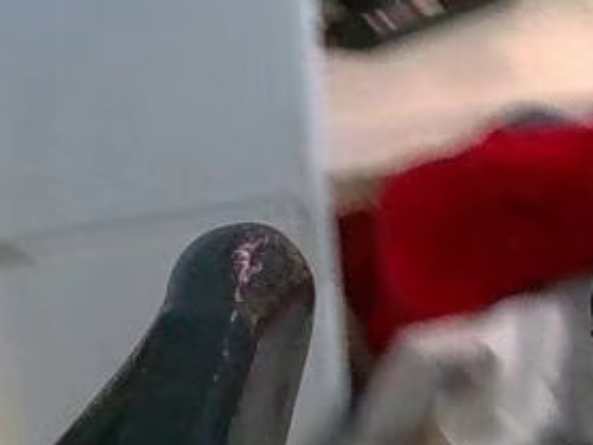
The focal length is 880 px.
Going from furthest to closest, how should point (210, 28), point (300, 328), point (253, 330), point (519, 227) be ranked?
1. point (519, 227)
2. point (210, 28)
3. point (300, 328)
4. point (253, 330)

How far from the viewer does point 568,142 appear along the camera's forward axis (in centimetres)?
41.9

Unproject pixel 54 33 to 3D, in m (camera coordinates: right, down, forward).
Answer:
(-0.077, -0.061, 0.285)

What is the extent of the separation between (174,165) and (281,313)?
0.23 meters

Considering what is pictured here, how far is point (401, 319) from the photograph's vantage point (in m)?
0.37

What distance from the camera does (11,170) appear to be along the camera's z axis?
0.30 metres

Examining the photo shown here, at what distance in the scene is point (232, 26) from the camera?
0.30 metres

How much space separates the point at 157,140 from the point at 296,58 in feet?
0.18

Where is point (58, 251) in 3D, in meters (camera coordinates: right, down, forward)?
(-0.085, 0.010, 0.324)

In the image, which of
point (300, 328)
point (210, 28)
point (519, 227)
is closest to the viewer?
point (300, 328)

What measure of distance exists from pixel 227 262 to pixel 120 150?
0.23 metres

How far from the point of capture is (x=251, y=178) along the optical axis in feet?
1.07

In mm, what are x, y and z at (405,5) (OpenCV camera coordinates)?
(119, -236, 938)

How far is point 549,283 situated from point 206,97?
172 millimetres

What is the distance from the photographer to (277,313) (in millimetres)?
90

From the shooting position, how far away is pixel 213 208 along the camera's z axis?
1.078ft

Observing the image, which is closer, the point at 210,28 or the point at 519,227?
the point at 210,28

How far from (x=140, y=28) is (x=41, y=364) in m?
0.14

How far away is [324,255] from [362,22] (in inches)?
23.58

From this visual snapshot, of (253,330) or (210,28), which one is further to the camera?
(210,28)

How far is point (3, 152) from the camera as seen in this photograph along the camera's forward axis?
301mm

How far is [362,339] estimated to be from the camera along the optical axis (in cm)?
38.3
